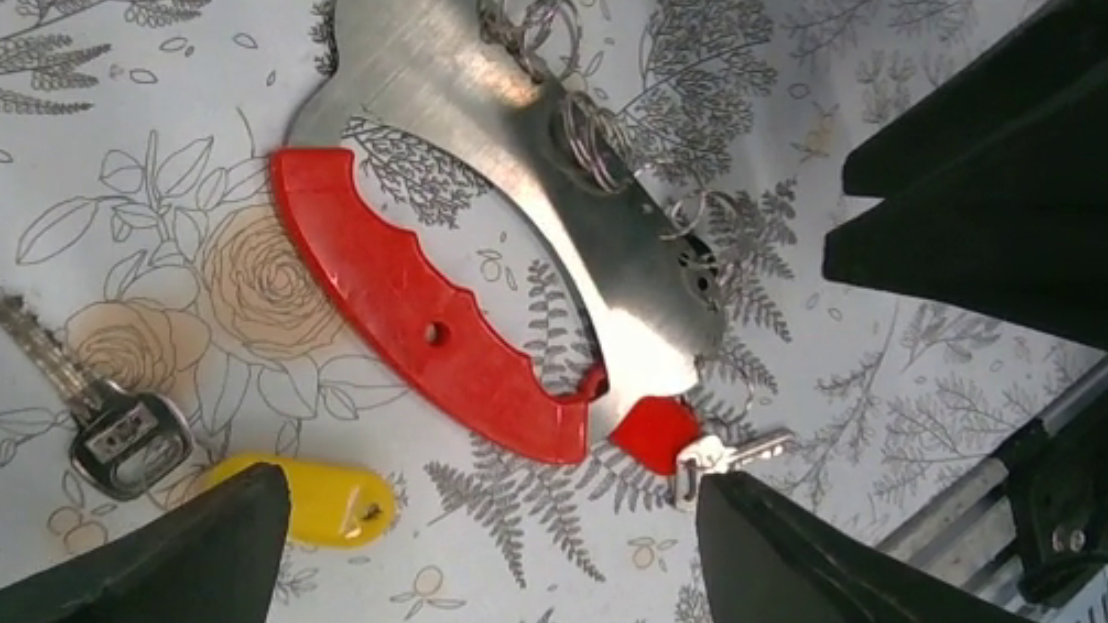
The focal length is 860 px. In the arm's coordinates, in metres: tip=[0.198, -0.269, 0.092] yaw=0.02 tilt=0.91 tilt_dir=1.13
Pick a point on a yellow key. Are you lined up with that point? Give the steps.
Yellow key: at (309, 498)
Going straight down, the gripper lands at: (334, 427)
Offset right in the picture ≈ -0.009 m
Offset up in the picture ≈ -0.016 m
Picture right, in the arm's axes = (cos(yaw), sin(yaw)) = (cos(0.02), sin(0.02)) = (1.000, 0.020)
Picture up, in the arm's axes = (-sin(yaw), cos(yaw)) = (-0.020, 1.000)
Move = offset right · picture right + offset up · picture up = -0.009 · (1.000, 0.020) + (-0.016) · (-0.020, 1.000) = (-0.009, -0.016) m
Goal = tip + move = (0.198, -0.269) + (-0.009, -0.016) = (0.189, -0.285) m
Length of the move = √((-0.009)² + (-0.016)²) = 0.018 m
Lined up (within 0.02 m)? 0.018 < 0.02, so yes
